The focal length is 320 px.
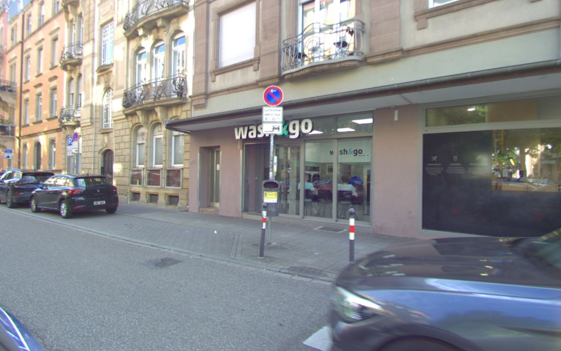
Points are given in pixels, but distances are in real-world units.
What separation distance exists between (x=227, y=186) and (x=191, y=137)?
2.59 meters

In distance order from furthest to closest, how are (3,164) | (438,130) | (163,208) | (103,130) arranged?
(3,164) > (103,130) > (163,208) > (438,130)

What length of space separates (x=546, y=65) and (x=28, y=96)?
30.5 m

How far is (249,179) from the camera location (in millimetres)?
10642

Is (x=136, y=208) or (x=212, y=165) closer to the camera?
(x=212, y=165)

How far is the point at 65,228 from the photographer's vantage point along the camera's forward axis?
8500mm

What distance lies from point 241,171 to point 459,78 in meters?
6.51

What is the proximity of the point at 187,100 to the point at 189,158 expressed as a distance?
87.3 inches

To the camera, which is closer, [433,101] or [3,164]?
[433,101]

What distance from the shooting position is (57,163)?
20095 millimetres

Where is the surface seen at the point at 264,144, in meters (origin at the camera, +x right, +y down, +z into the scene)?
(-0.54, -1.01, 10.79)

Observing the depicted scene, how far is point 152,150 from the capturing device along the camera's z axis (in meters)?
14.1

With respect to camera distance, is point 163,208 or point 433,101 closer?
point 433,101

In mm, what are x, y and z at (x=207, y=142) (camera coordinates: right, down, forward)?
(-2627, -1154, 11345)

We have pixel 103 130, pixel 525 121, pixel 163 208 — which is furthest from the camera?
pixel 103 130

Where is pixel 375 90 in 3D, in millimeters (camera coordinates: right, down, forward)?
(1956, -1714, 6626)

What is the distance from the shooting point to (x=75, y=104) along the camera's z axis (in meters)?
18.6

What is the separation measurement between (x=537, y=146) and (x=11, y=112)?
35.0 m

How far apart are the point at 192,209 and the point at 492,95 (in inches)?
377

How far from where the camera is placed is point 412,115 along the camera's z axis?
7.32 metres

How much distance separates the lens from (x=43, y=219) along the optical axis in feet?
33.1

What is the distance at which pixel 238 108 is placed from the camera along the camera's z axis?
8.81 m

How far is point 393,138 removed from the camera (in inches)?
297
